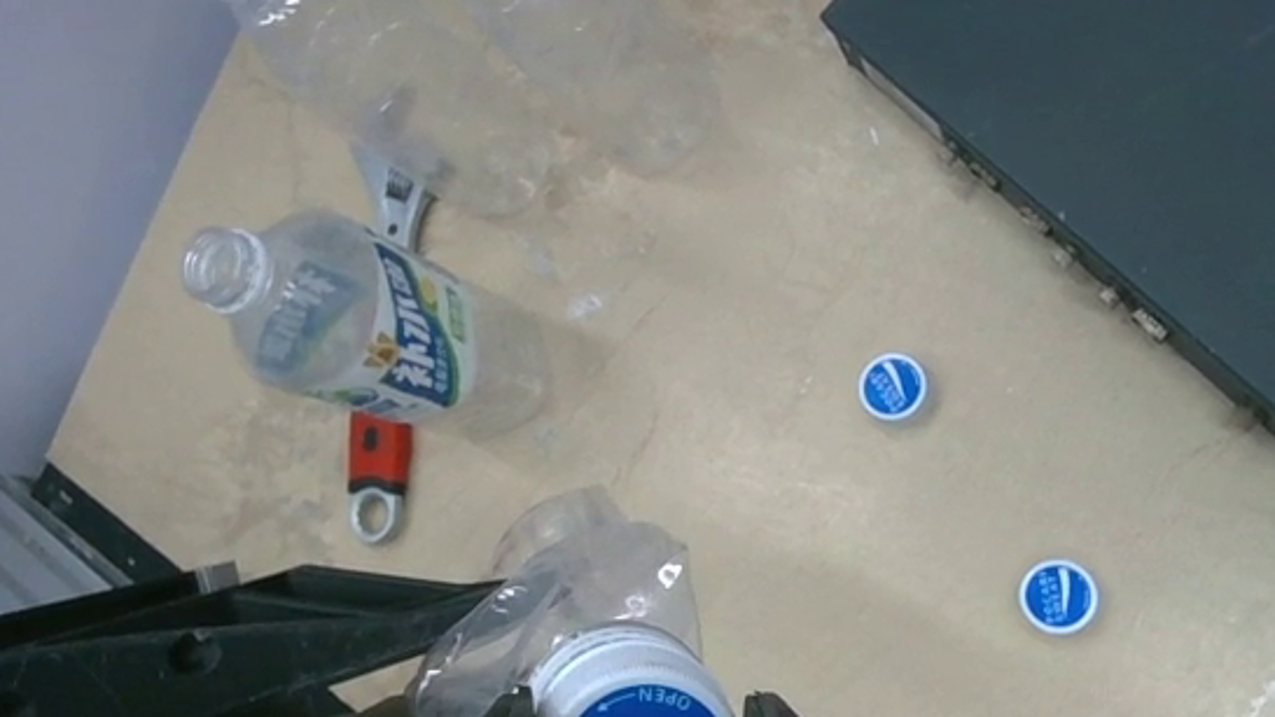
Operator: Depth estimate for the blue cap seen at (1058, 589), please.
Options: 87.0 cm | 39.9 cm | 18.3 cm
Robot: 39.9 cm
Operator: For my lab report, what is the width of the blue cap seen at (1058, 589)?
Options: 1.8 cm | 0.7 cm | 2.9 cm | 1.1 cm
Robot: 2.9 cm
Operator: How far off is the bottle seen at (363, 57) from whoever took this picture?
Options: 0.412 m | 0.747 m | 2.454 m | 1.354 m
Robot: 0.412 m
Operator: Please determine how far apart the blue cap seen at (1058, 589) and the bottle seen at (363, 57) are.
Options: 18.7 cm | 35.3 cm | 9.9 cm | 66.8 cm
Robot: 35.3 cm
